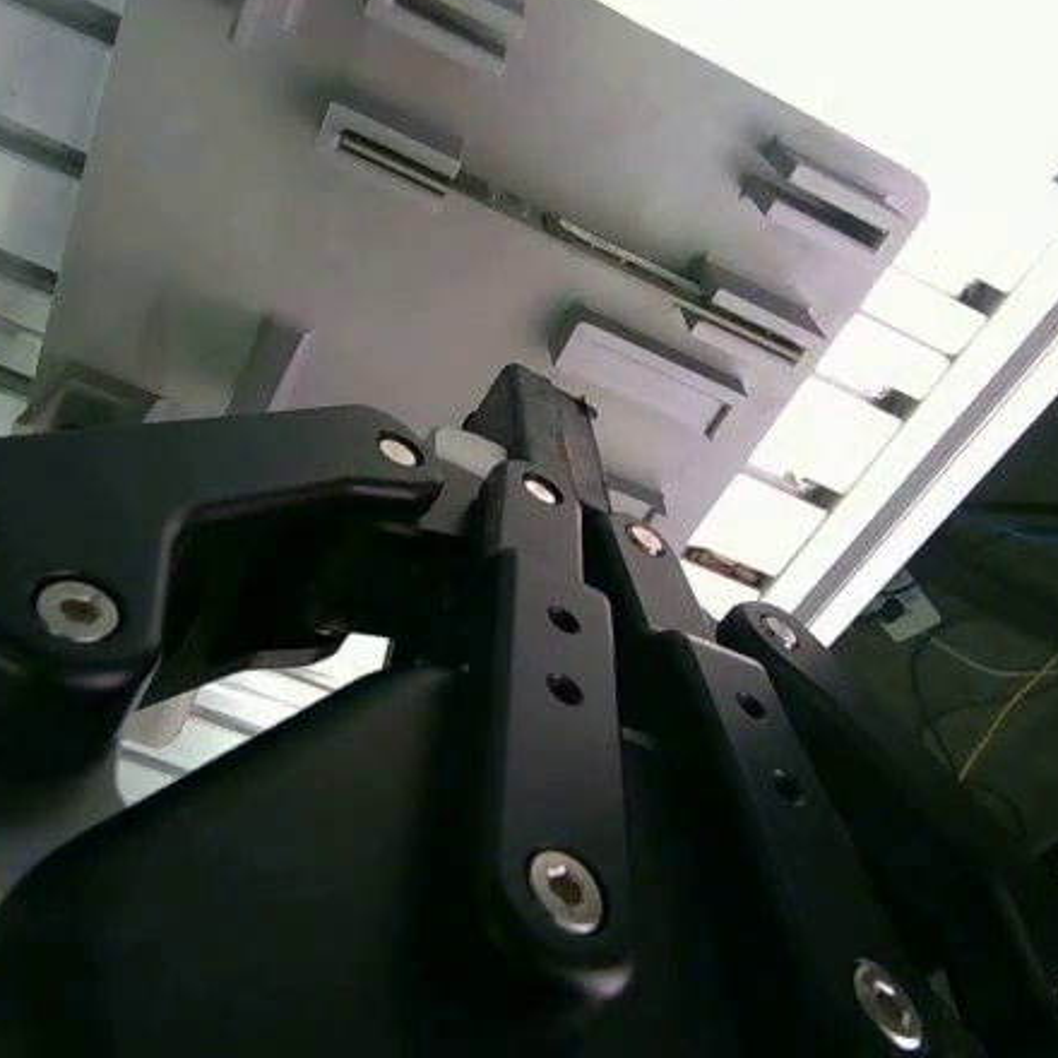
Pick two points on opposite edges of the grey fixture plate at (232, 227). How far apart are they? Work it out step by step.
Actual size: about 22.0 cm
Edge pixels: (102, 108), (856, 305)
Apparent size = sqrt((856 - 102)^2 + (305 - 108)^2) = 779 px
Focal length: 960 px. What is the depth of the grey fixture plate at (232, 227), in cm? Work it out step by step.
Distance = focal length * actual size / apparent size = 960 * 22.0 / 779 = 27.1 cm
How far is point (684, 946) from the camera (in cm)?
7.3
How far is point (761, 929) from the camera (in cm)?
7.2
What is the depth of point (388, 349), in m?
0.291
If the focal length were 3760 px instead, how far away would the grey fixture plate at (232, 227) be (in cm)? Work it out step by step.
Distance = focal length * actual size / apparent size = 3760 * 22.0 / 779 = 106.2 cm
